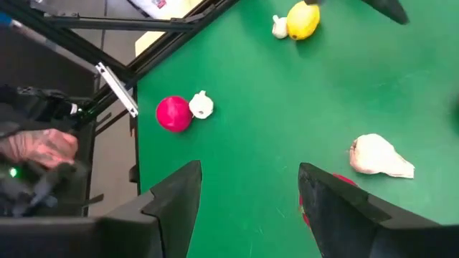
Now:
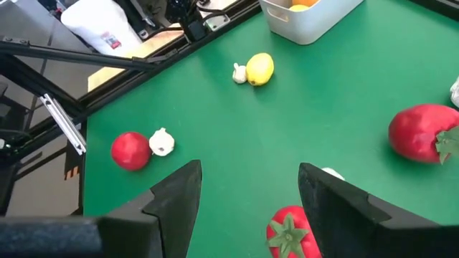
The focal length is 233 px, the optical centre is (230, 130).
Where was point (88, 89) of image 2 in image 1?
[136, 55]
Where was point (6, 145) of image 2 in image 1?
[78, 109]
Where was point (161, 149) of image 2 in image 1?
[201, 112]
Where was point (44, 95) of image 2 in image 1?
[98, 64]
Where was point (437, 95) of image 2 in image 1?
out of view
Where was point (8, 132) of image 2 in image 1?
[76, 100]
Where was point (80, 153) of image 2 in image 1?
[134, 116]
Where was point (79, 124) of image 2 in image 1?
[131, 88]
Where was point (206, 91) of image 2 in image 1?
[245, 49]
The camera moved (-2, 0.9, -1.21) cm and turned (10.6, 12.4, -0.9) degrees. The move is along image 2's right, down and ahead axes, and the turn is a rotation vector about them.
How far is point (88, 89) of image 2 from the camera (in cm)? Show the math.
Match in image 1: (136, 55)
Lens distortion: small
With the camera's turn undone = (136, 55) rotated by (-10.6, -12.4, 0.9) degrees = (78, 93)
Parallax in x = 78 − 88 = -10 px
Pixels from centre = 78 − 230 = -152 px
Depth = (focal length × move right − pixels from centre × move ahead) ÷ parallax = (233 × (-2) − (-152) × (-1.21)) ÷ (-10) = (-466 − 183.92) ÷ (-10) = -649.92 ÷ (-10) = 65.0 cm
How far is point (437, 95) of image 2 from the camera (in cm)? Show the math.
Match in image 1: out of view, so can't triangulate
Depth ≈ 31.7 cm
